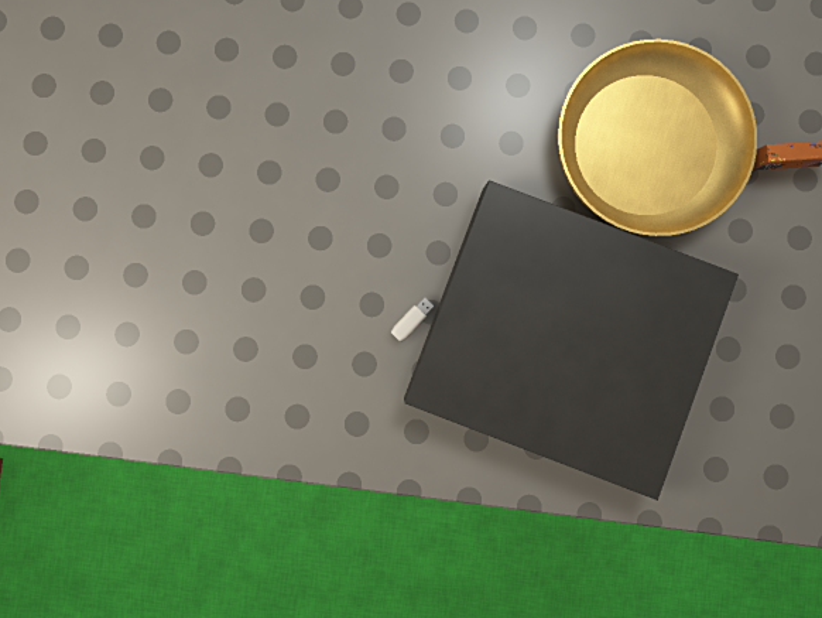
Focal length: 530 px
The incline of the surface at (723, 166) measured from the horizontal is 32°.
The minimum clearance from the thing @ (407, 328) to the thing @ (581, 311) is 0.4 centimeters.
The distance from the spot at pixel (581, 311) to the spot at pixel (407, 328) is 15.5 centimeters.
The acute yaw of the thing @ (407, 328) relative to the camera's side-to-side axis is 47°.
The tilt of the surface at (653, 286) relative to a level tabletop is 0°.
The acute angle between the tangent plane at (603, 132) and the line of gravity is 90°.
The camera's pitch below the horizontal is 88°.
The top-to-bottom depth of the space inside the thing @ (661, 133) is 2.3 centimeters.
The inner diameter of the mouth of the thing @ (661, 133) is 17.5 centimeters.
